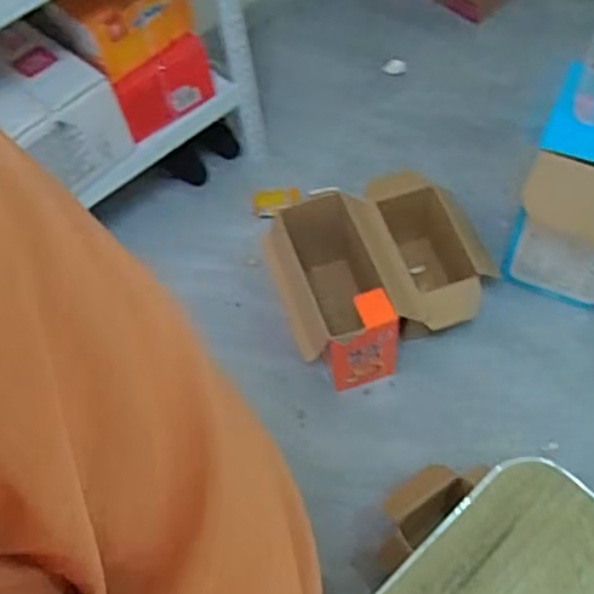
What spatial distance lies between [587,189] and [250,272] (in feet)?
2.405

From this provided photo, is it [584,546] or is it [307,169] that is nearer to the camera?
[584,546]

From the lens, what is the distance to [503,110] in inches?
65.62

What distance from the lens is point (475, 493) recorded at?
0.580 m

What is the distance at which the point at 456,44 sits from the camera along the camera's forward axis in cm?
176.4

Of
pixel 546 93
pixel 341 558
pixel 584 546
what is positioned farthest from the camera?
pixel 546 93

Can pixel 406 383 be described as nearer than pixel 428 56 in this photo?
Yes

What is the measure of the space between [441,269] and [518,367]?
10.54 inches

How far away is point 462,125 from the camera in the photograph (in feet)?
5.504

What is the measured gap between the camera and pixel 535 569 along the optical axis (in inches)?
21.26

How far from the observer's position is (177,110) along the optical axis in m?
1.437

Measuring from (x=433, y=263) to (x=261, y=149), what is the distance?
513 millimetres

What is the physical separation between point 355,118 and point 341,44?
0.208 metres

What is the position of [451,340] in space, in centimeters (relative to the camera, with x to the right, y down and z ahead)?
(32.6, 9.3, 139.4)

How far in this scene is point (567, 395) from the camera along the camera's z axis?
4.284 feet

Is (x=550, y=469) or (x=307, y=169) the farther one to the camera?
(x=307, y=169)

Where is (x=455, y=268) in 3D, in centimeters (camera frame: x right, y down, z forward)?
(34.0, -5.7, 143.6)

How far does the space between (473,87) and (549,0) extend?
302 millimetres

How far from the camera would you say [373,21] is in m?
1.813

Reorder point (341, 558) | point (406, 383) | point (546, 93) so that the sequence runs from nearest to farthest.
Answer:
point (341, 558)
point (406, 383)
point (546, 93)

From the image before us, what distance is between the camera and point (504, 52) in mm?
1714

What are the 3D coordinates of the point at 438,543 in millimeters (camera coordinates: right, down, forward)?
(125, 217, 565)

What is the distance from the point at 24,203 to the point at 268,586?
0.166 metres
